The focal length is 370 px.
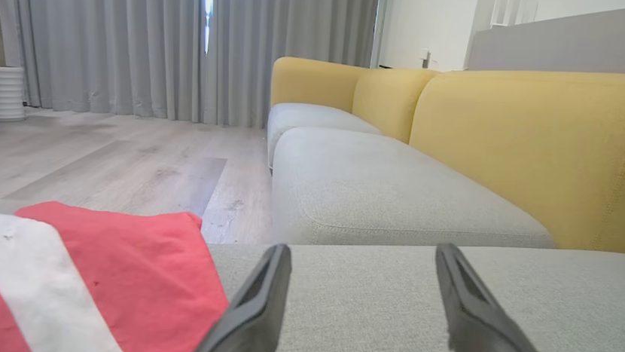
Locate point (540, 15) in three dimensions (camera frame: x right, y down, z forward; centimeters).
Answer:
(108.9, -77.6, 172.7)

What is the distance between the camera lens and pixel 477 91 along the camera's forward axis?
3.974 feet

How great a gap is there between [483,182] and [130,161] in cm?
181.6

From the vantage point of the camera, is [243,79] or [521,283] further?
[243,79]

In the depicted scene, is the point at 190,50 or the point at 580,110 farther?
the point at 190,50

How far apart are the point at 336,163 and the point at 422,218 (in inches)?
12.73

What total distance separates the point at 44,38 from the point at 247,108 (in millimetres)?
1658

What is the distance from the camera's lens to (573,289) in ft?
1.231

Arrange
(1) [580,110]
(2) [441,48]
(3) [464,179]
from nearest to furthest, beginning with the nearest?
(1) [580,110] < (3) [464,179] < (2) [441,48]

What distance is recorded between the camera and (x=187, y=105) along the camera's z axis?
3612 mm

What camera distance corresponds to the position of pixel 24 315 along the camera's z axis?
0.599 ft

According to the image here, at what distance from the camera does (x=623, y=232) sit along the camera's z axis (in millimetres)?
657

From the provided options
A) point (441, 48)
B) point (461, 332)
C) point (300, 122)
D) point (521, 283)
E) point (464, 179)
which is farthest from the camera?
point (441, 48)

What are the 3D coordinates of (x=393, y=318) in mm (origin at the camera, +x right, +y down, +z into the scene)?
(69, 122, 298)

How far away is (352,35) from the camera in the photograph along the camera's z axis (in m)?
3.615

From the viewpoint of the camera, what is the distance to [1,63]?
9.144 ft

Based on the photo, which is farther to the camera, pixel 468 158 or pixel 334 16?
pixel 334 16

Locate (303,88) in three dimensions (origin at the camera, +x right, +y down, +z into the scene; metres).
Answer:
(-0.053, -0.633, 2.839)

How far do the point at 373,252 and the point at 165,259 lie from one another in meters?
0.268

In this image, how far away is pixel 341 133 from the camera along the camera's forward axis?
147.5 centimetres

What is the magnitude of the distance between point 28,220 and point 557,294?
0.470 metres

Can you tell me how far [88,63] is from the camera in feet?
11.256

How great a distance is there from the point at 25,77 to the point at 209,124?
147.7 centimetres
